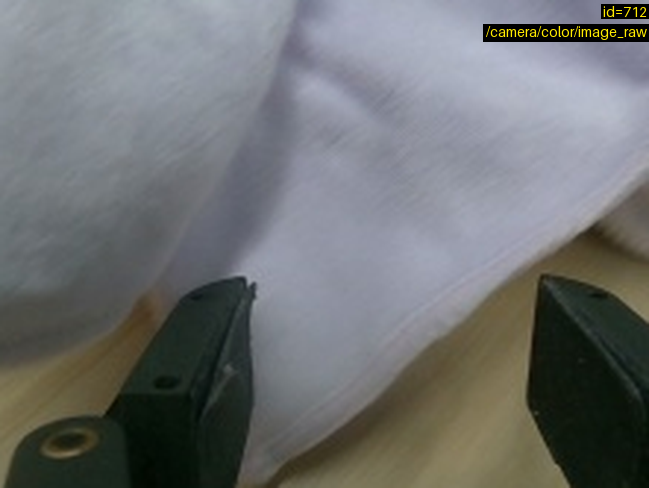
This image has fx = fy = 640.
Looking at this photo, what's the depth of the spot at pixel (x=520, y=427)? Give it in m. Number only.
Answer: 0.130
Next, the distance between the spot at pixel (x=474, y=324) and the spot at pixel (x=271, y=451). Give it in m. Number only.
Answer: 0.054
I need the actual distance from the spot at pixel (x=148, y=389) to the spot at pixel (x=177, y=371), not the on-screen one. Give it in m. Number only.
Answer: 0.005
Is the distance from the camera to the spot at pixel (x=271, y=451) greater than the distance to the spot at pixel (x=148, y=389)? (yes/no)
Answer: Yes
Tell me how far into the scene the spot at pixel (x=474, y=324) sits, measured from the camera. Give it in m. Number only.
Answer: 0.142
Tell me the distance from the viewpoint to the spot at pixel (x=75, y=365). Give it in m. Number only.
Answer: 0.125
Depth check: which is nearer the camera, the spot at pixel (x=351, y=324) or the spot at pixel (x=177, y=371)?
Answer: spot at pixel (x=177, y=371)
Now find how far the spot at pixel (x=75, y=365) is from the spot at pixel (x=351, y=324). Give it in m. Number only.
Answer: 0.057
